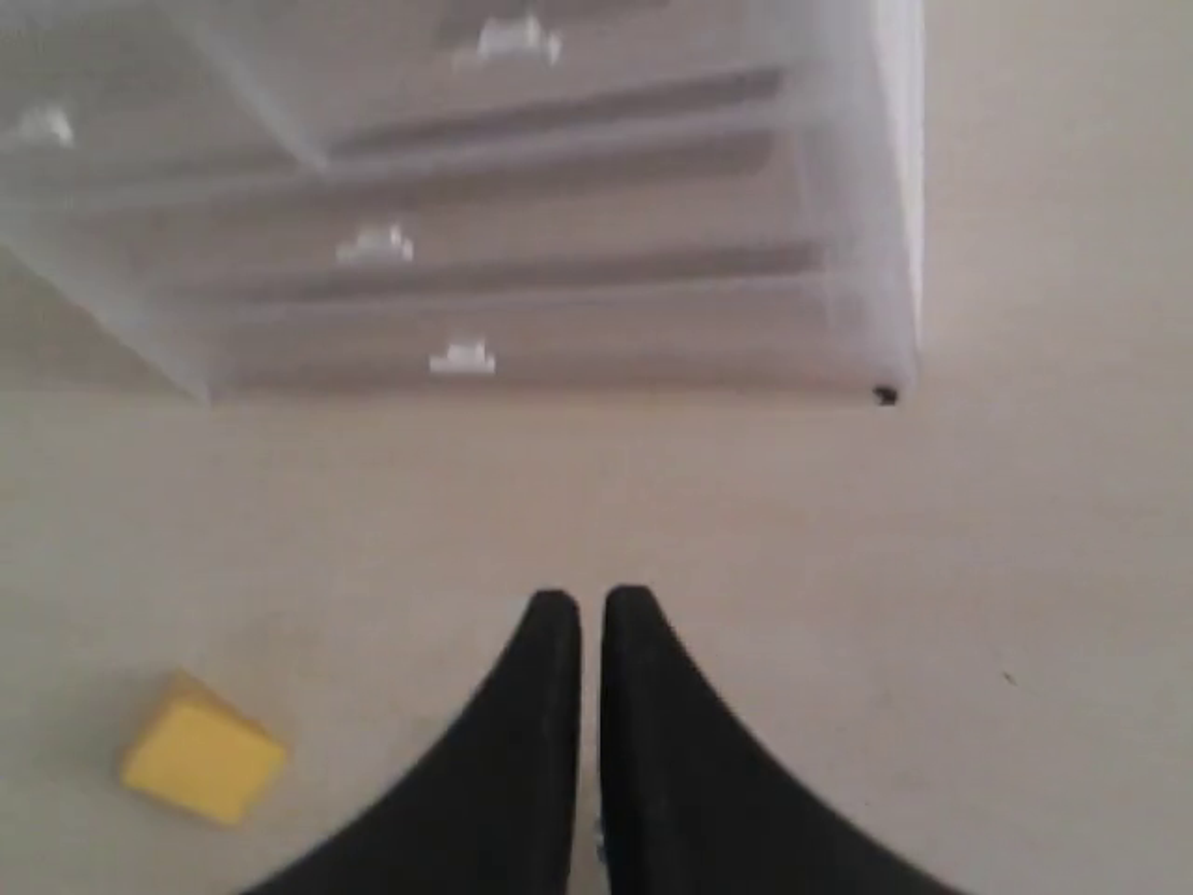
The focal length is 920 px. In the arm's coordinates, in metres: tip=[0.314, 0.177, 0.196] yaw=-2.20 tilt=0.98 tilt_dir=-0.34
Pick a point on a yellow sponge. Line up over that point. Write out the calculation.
Yellow sponge: at (200, 756)
Spot straight below the gripper: (836, 850)
Error right in the image: about -0.212 m
Error up in the image: about 0.034 m
Image right, in the arm's axes = (cos(yaw), sin(yaw)) = (cos(-2.20), sin(-2.20)) = (-0.589, -0.808)
Image up, in the arm's axes = (-sin(yaw), cos(yaw)) = (0.808, -0.589)
Move = error right * image right + error up * image up = -0.212 * (-0.589, -0.808) + 0.034 * (0.808, -0.589) = (0.152, 0.151) m
New position = tip + move = (0.314, 0.177) + (0.152, 0.151) = (0.466, 0.328) m
Distance to move = sqrt(0.152^2 + 0.151^2) = 0.214 m
Lined up to begin with (within 0.02 m)? 0.214 >= 0.02, so no
